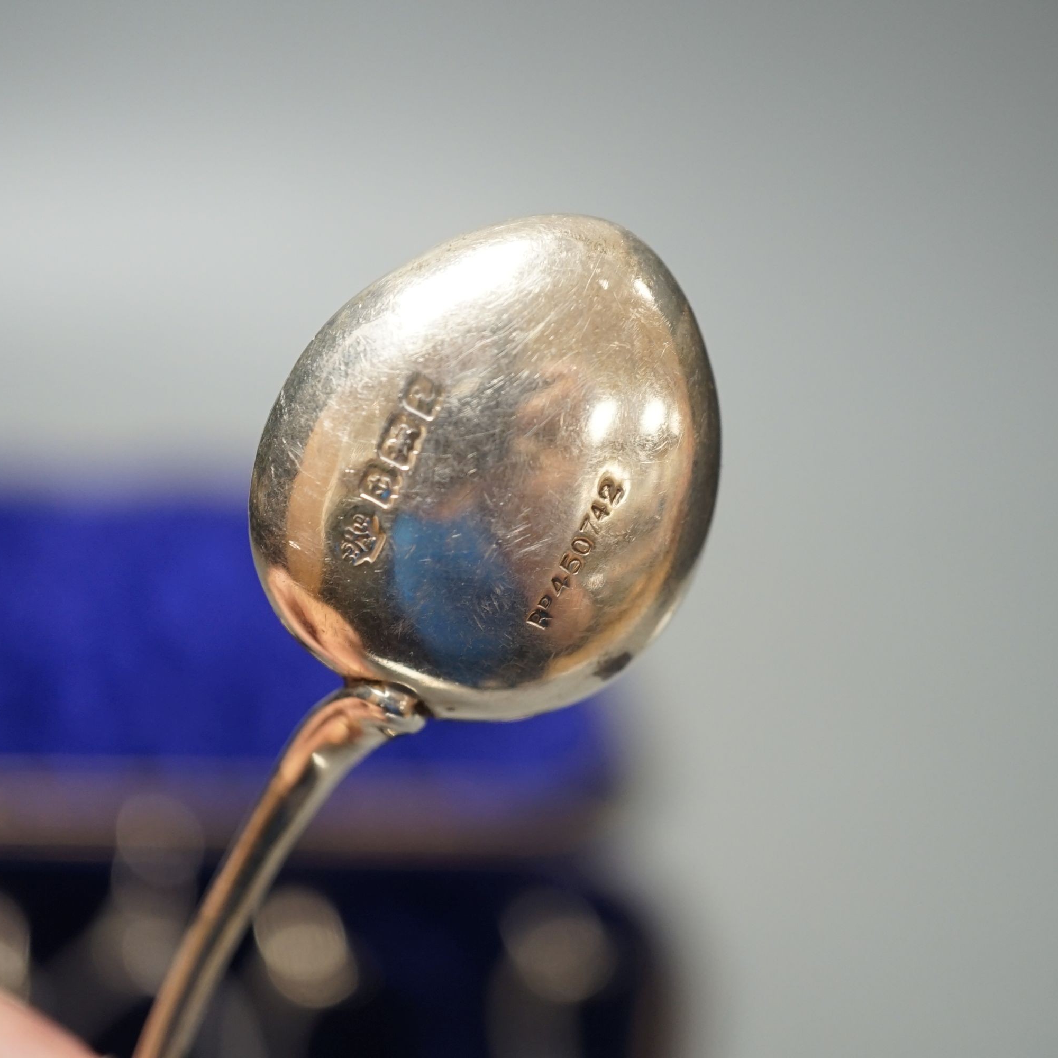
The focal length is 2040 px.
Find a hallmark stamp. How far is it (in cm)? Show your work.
Location: (389, 470)
Opposite edges: (349, 563), (427, 376)
Apparent size = sqrt((427 - 349)**2 + (563 - 376)**2) = 203 px
Real size ~ 1.2 cm
Distance from the camera = focal length * real size / apparent size = 2040 * 1.2 / 203 = 12.1 cm
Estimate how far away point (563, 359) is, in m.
0.123
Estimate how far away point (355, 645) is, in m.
0.128
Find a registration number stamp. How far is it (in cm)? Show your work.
Location: (579, 547)
Opposite edges: (535, 627), (617, 481)
Apparent size = sqrt((617 - 535)**2 + (627 - 481)**2) = 167 px
Real size ~ 1.0 cm
Distance from the camera = focal length * real size / apparent size = 2040 * 1.0 / 167 = 12.2 cm
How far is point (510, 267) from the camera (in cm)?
12.6
